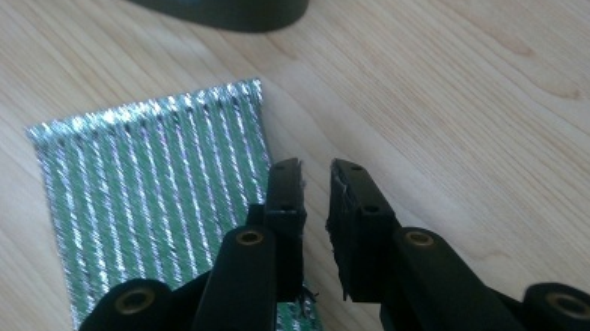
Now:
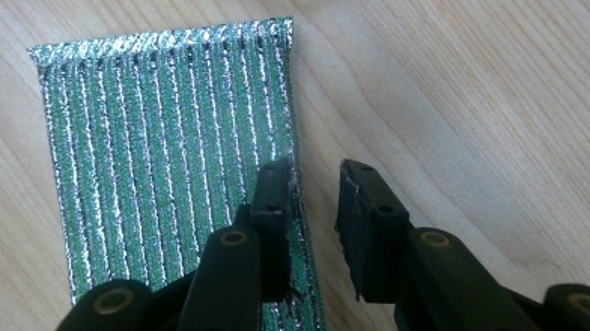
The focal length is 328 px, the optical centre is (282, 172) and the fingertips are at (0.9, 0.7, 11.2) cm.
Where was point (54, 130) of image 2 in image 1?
[55, 198]
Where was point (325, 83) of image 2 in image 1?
[293, 129]
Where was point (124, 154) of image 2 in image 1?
[123, 212]
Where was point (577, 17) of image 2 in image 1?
[472, 60]
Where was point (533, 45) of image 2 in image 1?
[448, 83]
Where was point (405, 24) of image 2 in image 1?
[349, 76]
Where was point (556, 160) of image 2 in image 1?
[485, 168]
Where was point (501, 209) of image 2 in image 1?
[454, 215]
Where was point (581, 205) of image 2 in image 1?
[512, 201]
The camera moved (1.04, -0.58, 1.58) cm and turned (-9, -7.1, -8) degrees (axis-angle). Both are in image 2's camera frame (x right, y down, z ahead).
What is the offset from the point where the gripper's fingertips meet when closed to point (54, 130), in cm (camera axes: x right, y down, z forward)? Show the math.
Same point in image 1: (55, 198)
Lens distortion: small
Corrected for the turn = (55, 198) rotated by (9, 7.1, 8) degrees = (111, 119)
Disparity in x = 111 - 54 = 57 px
Pixels from centre = 111 - 282 = -171 px
Depth = (focal length × move right - pixels from centre × move ahead) / disparity = (328 × 1.04 - (-171) × 1.58) / 57 = (341.12 - (-270.18)) / 57 = 611.3 / 57 = 10.7 cm
Right of the camera = (x - centre x) × depth / focal length = (54 - 282) × 10.7 / 328 = -7.4 cm
Down from the camera = (y - centre y) × depth / focal length = (130 - 172) × 10.7 / 328 = -1.4 cm
From the fingertips = (right, down, depth) - fingertips = (-7.4, -1.4, 10.7) - (0.9, 0.7, 11.2) = (-8.3, -2.1, -0.5) cm
If I closed now, would that point be between the fingertips? no
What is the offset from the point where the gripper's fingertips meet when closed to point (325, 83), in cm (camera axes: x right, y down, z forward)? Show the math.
Same point in image 1: (293, 129)
Lens distortion: small
Corrected for the turn = (293, 129) rotated by (9, 7.1, 8) degrees = (345, 79)
Disparity in x = 345 - 325 = 20 px
Pixels from centre = 345 - 282 = 63 px
Depth = (focal length × move right - pixels from centre × move ahead) / disparity = (328 × 1.04 - 63 × 1.58) / 20 = (341.12 - 99.54) / 20 = 241.58 / 20 = 12.1 cm
Right of the camera = (x - centre x) × depth / focal length = (325 - 282) × 12.1 / 328 = 1.6 cm
Down from the camera = (y - centre y) × depth / focal length = (83 - 172) × 12.1 / 328 = -3.3 cm
From the fingertips = (right, down, depth) - fingertips = (1.6, -3.3, 12.1) - (0.9, 0.7, 11.2) = (0.7, -4.0, 0.9) cm
If I closed now, would that point be between the fingertips? no
